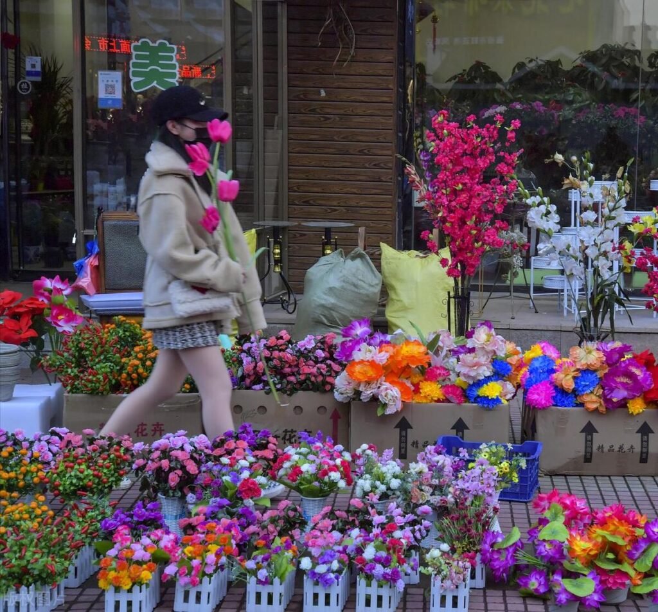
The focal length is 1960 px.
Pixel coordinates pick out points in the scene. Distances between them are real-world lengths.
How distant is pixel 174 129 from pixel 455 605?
98.7 inches

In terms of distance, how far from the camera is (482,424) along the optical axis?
9477 millimetres

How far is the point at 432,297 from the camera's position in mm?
13078

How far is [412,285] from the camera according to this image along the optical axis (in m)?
13.1

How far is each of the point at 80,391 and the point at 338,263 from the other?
11.0 feet

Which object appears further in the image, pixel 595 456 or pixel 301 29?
pixel 301 29

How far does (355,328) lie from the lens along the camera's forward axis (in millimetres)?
9922

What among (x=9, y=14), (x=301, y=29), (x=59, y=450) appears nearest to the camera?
(x=59, y=450)

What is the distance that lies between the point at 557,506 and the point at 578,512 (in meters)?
0.14

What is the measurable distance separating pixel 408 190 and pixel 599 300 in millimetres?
6467

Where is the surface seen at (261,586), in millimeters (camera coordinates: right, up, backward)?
(-232, -968, -6770)

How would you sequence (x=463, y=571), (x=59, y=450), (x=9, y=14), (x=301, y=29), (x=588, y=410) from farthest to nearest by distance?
(x=9, y=14)
(x=301, y=29)
(x=588, y=410)
(x=59, y=450)
(x=463, y=571)

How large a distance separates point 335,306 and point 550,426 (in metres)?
3.19

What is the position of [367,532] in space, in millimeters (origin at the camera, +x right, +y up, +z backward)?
(142, -827, -7164)

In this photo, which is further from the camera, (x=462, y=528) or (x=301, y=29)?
(x=301, y=29)

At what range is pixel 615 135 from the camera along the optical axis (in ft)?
55.0

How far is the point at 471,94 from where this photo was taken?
17078 millimetres

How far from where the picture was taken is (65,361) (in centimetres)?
999

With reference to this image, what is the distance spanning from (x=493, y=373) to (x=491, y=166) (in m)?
7.87

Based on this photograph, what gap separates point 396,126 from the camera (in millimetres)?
16344

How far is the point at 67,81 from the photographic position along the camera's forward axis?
1934 centimetres

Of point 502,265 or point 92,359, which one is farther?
point 502,265

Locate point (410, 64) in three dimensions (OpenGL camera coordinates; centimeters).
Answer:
(71, 208, -1692)
